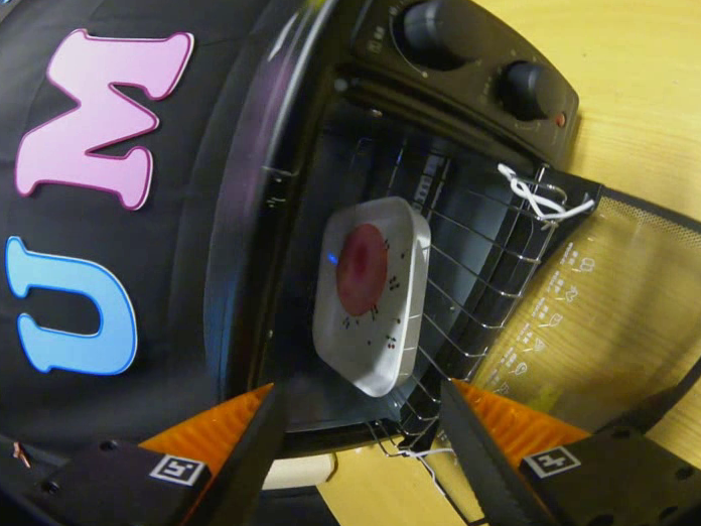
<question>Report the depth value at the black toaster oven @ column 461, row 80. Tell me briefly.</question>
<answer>Approximately 11.9 centimetres.</answer>
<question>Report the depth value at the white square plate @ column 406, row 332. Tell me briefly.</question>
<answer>Approximately 20.4 centimetres.</answer>
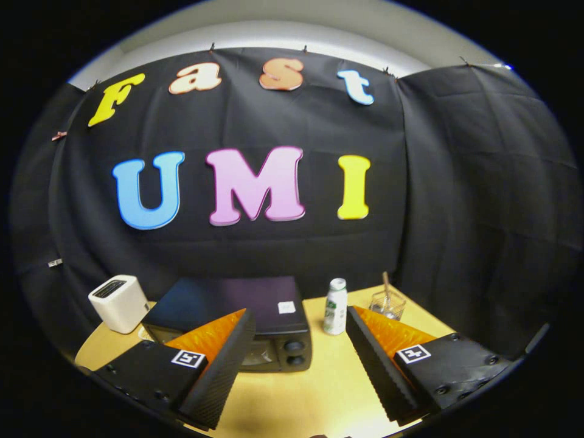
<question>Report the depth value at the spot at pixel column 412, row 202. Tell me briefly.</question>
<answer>Approximately 94.9 centimetres.</answer>
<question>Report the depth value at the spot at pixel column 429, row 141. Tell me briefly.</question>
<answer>Approximately 82.2 centimetres.</answer>
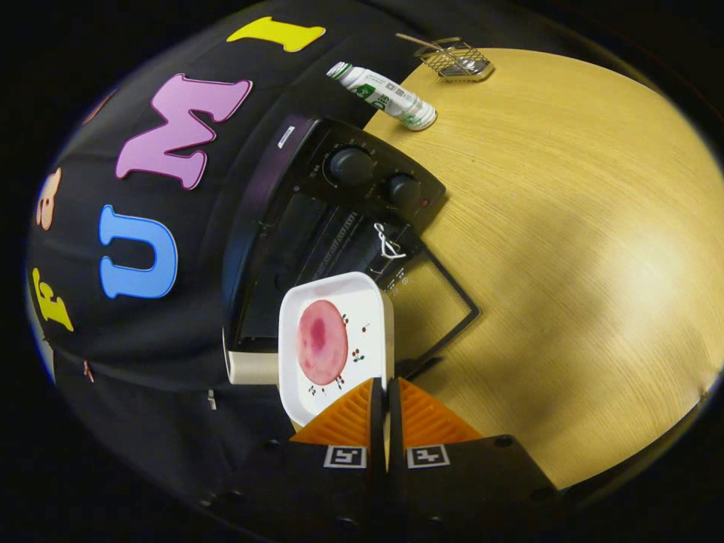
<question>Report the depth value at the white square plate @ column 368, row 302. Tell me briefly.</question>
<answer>Approximately 17.9 centimetres.</answer>
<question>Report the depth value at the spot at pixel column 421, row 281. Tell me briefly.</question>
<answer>Approximately 30.5 centimetres.</answer>
